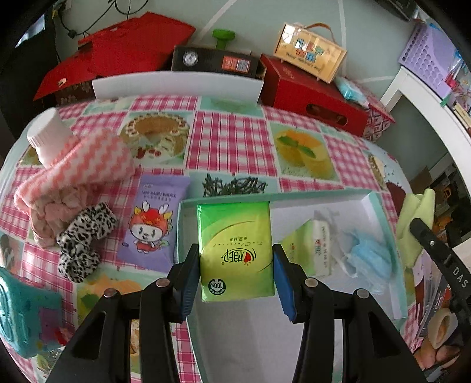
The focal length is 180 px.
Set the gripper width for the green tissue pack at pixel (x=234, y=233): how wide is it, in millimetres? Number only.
42
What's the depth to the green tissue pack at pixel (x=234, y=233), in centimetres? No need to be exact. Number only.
10
